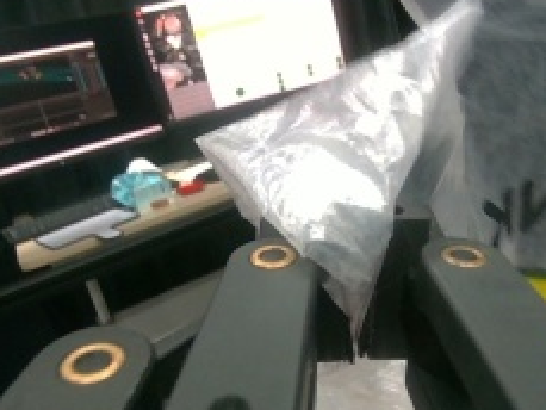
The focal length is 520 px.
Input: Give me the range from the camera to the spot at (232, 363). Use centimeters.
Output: 6 centimetres
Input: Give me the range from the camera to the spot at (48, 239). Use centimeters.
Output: 117 centimetres
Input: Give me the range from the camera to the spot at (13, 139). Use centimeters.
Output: 136 centimetres
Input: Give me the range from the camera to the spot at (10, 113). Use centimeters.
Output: 136 centimetres
